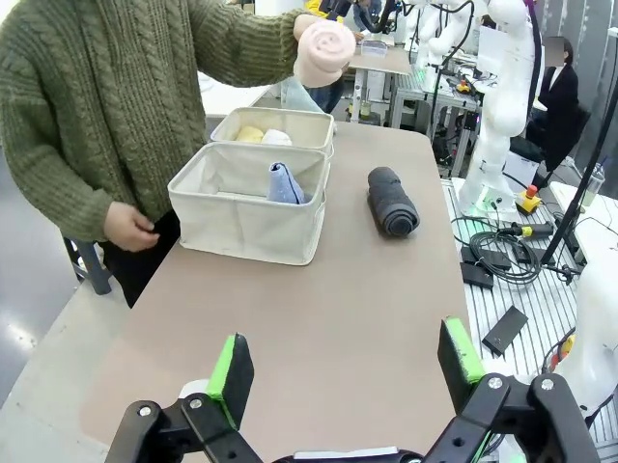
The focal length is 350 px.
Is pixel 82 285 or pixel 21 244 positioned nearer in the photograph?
pixel 82 285

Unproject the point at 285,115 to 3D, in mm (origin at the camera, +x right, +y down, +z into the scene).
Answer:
(-63, -335, 930)

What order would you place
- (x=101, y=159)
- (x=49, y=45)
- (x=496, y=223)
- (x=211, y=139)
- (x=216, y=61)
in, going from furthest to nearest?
(x=496, y=223), (x=211, y=139), (x=216, y=61), (x=101, y=159), (x=49, y=45)

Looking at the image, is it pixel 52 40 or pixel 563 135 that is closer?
pixel 52 40

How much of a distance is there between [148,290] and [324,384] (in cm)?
36.0

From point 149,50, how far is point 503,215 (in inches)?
43.69

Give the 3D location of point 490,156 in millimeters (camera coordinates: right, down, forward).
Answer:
(573, -251, 982)

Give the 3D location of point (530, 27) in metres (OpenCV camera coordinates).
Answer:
(0.579, -0.544, 0.659)

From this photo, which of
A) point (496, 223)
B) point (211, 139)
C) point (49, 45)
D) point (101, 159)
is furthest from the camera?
point (496, 223)

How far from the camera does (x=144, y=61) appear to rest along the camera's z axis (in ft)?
1.80

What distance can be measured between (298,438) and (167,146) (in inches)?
23.19

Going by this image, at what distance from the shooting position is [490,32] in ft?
7.22

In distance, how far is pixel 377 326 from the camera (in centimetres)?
56.8

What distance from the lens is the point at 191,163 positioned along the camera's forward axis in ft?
2.28

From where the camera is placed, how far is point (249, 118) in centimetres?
94.4

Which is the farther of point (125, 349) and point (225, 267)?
point (225, 267)

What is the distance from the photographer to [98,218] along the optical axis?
1.700 feet

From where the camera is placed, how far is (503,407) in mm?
85

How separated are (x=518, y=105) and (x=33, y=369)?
2.23 m

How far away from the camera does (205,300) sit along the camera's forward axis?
1.944ft

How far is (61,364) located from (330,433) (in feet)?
4.99

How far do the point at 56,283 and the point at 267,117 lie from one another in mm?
1717

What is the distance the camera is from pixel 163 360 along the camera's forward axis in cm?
49.4
